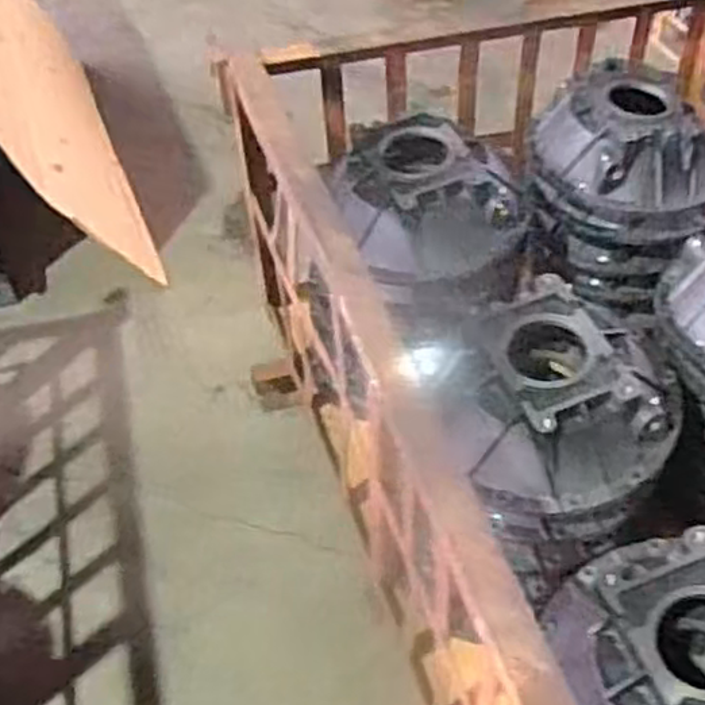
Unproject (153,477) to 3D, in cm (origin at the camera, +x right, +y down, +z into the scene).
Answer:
(-40.2, 26.5, 194.4)

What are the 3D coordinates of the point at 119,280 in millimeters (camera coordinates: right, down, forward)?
(-540, -163, 2305)

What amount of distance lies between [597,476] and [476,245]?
48.4 cm

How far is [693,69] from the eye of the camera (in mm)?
1908

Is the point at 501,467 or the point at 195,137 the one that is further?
the point at 195,137

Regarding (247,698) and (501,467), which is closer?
(501,467)

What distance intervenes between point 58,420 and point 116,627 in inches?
21.62

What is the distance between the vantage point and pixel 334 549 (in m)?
1.73

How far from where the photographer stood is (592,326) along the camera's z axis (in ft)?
4.11

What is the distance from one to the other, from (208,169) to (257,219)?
0.90 m

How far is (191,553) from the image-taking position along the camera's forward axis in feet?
5.85

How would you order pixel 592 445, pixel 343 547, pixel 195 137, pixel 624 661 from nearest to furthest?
pixel 624 661, pixel 592 445, pixel 343 547, pixel 195 137

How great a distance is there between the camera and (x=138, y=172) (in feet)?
8.58

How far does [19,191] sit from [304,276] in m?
0.84

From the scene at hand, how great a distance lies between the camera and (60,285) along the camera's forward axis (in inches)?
90.03

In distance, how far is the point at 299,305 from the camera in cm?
176.3

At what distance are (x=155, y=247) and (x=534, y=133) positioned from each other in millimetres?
1069

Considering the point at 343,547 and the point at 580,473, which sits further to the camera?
the point at 343,547

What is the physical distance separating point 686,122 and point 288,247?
751mm

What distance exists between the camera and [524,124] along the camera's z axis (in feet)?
5.90

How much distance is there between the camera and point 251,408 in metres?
2.01

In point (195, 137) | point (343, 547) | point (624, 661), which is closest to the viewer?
point (624, 661)

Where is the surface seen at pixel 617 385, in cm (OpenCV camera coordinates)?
(35.2, 4.3, 116.0)
